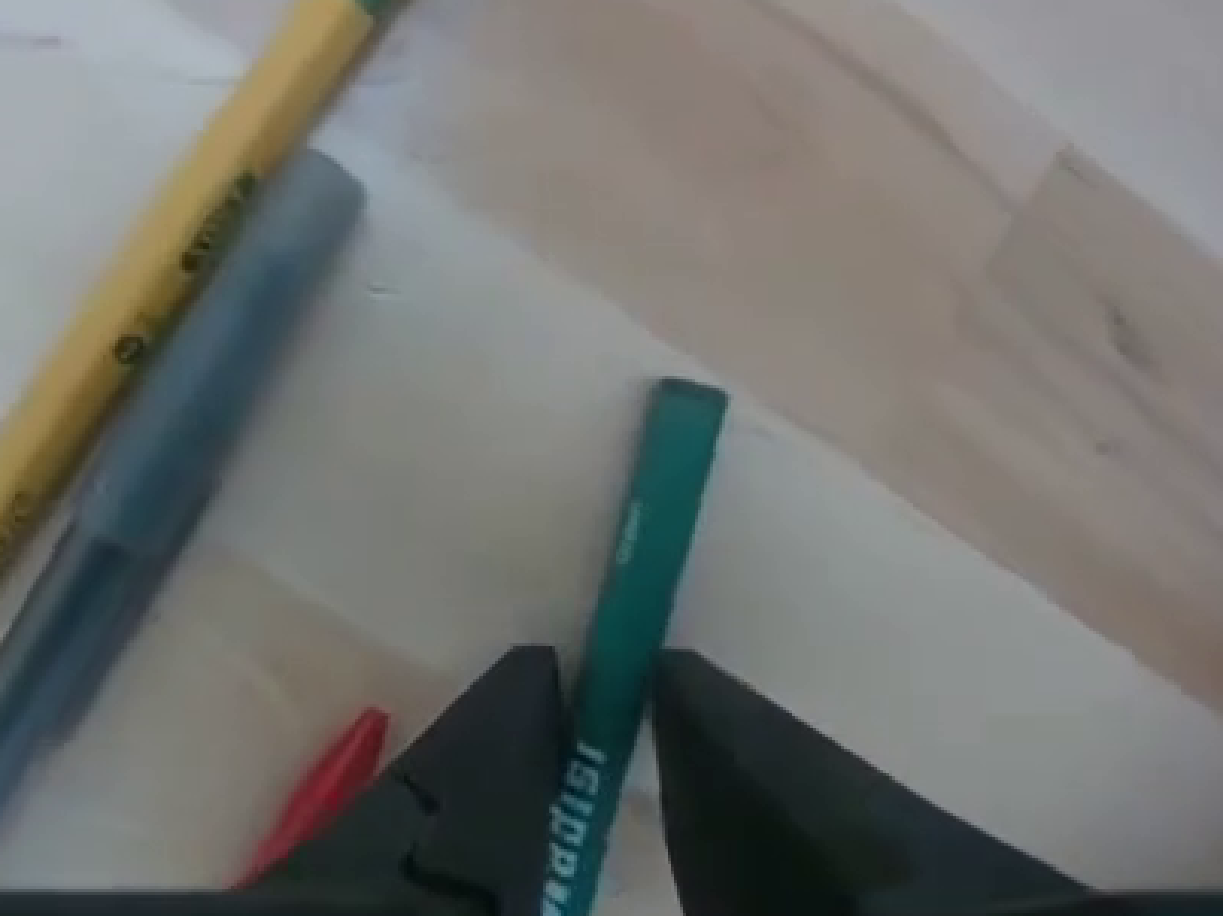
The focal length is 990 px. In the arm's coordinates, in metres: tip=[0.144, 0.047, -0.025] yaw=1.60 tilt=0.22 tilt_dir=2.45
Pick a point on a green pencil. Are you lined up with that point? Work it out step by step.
Green pencil: at (629, 559)
Where the gripper would land: (600, 686)
Offset right in the picture: about 0.001 m
Offset up in the picture: about 0.015 m
Picture right, in the arm's axes = (cos(yaw), sin(yaw)) = (cos(1.60), sin(1.60)) = (-0.029, 1.000)
Picture up, in the arm's axes = (-sin(yaw), cos(yaw)) = (-1.000, -0.029)
Move = offset right * picture right + offset up * picture up = 0.001 * (-0.029, 1.000) + 0.015 * (-1.000, -0.029) = (-0.015, 0.001) m
New position = tip + move = (0.144, 0.047) + (-0.015, 0.001) = (0.129, 0.048) m
Length of the move = sqrt((-0.015)^2 + 0.001^2) = 0.015 m
Lined up (within 0.02 m)? 0.015 < 0.02, so yes
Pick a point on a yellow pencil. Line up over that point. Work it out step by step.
Yellow pencil: at (107, 362)
Where the gripper would land: (600, 686)
Offset right in the picture: about -0.048 m
Offset up in the picture: about 0.035 m
Picture right, in the arm's axes = (cos(yaw), sin(yaw)) = (cos(1.60), sin(1.60)) = (-0.029, 1.000)
Picture up, in the arm's axes = (-sin(yaw), cos(yaw)) = (-1.000, -0.029)
Move = offset right * picture right + offset up * picture up = -0.048 * (-0.029, 1.000) + 0.035 * (-1.000, -0.029) = (-0.034, -0.049) m
New position = tip + move = (0.144, 0.047) + (-0.034, -0.049) = (0.110, -0.002) m
Length of the move = sqrt((-0.034)^2 + (-0.049)^2) = 0.060 m
Lined up to begin with (within 0.02 m)? 0.060 >= 0.02, so no
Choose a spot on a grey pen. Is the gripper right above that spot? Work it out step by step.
Grey pen: at (107, 635)
Where the gripper would land: (600, 686)
Offset right in the picture: about -0.050 m
Offset up in the picture: about 0.009 m
Picture right, in the arm's axes = (cos(yaw), sin(yaw)) = (cos(1.60), sin(1.60)) = (-0.029, 1.000)
Picture up, in the arm's axes = (-sin(yaw), cos(yaw)) = (-1.000, -0.029)
Move = offset right * picture right + offset up * picture up = -0.050 * (-0.029, 1.000) + 0.009 * (-1.000, -0.029) = (-0.008, -0.050) m
New position = tip + move = (0.144, 0.047) + (-0.008, -0.050) = (0.136, -0.003) m
Length of the move = sqrt((-0.008)^2 + (-0.050)^2) = 0.051 m
Lined up (within 0.02 m)? 0.051 >= 0.02, so no
